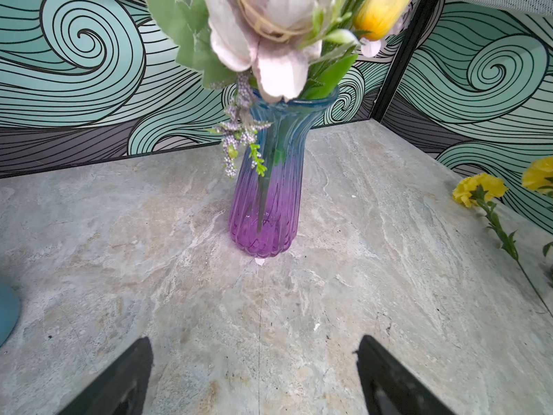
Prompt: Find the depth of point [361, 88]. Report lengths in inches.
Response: 28.9 inches

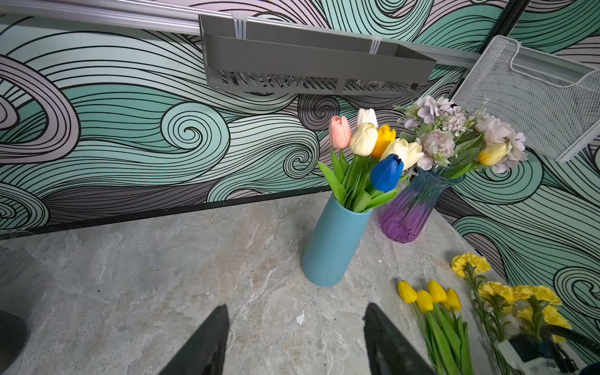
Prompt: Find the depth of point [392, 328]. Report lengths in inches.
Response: 3.0 inches

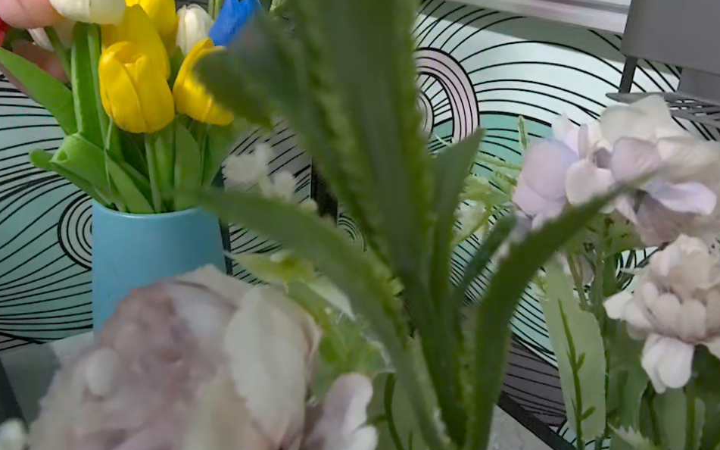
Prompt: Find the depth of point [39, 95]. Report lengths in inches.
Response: 12.8 inches

